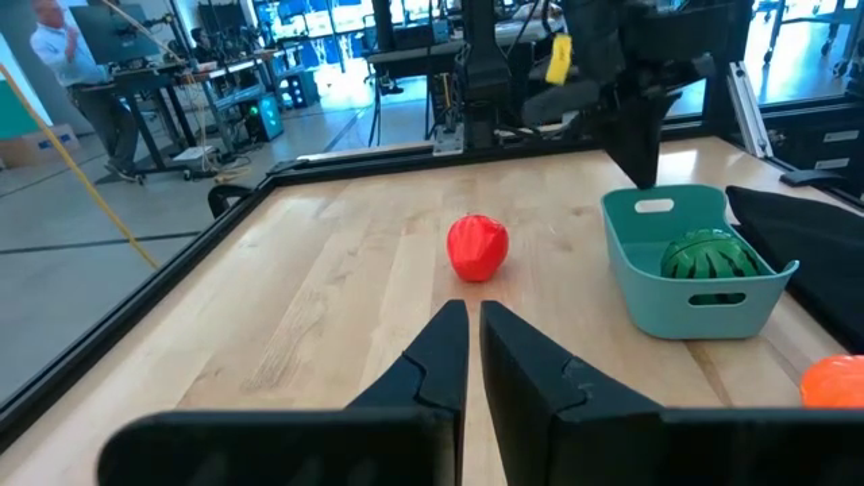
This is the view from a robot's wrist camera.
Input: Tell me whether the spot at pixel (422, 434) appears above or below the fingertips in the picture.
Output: Below.
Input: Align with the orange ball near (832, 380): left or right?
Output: Right.
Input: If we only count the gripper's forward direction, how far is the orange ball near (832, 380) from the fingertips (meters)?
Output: About 0.098 meters.
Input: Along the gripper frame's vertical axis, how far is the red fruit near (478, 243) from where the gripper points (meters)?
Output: Down by 0.079 meters.
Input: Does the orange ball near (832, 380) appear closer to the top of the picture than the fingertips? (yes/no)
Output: No.
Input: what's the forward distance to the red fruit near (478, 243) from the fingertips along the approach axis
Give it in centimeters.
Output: About 28.5 centimeters.
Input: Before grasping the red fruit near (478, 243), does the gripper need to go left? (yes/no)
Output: No.
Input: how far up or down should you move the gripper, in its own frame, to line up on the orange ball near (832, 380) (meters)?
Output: Down by 0.091 meters.
